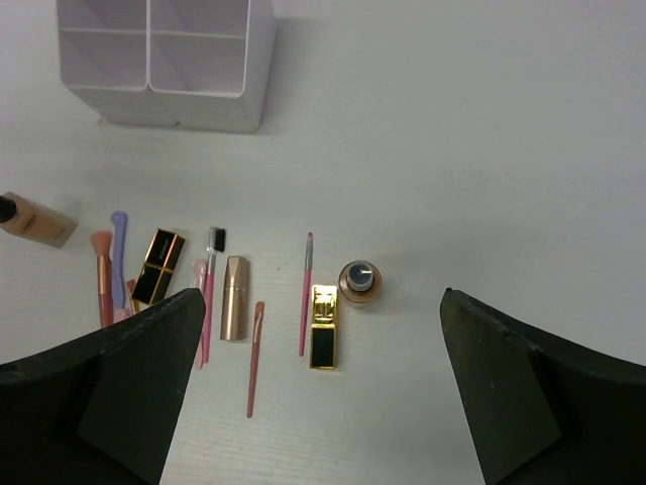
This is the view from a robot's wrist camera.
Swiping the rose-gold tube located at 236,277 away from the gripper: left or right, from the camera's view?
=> left
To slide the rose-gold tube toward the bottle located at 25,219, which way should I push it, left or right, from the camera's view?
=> left
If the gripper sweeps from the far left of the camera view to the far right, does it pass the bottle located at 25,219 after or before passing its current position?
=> before
